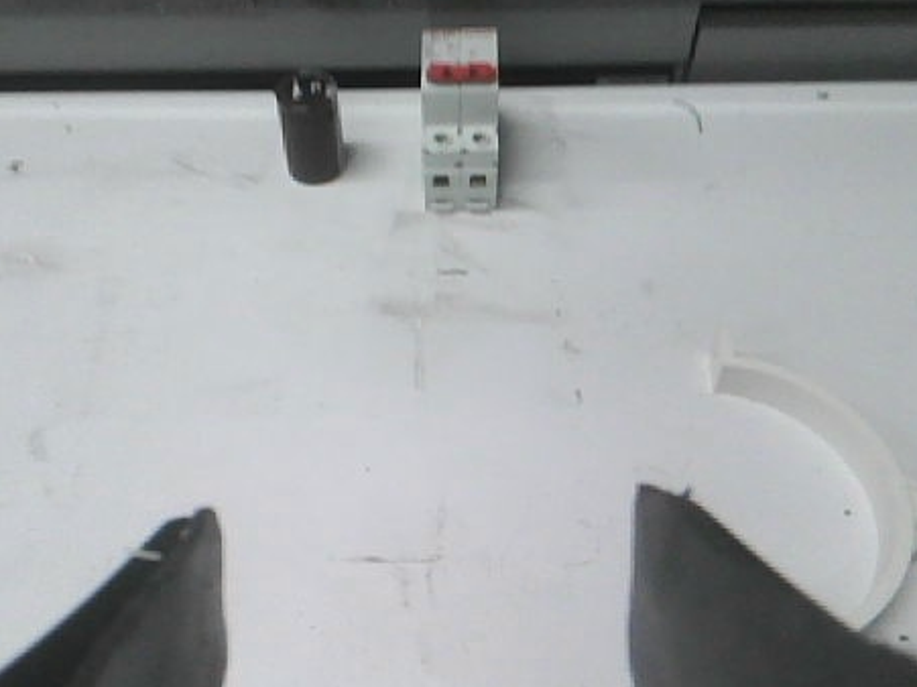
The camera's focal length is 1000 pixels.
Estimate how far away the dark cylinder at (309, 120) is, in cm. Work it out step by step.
True span ≈ 5.4 cm
Opposite edges: (304, 72), (316, 181)
Span in pixels = √((316 − 304)² + (181 − 72)²) = 110 px
Depth = focal length × true span ÷ span in pixels = 1000 × 5.4 ÷ 110 = 49.1 cm
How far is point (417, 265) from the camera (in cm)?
46.9
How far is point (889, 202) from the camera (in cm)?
48.2
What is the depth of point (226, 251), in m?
0.48
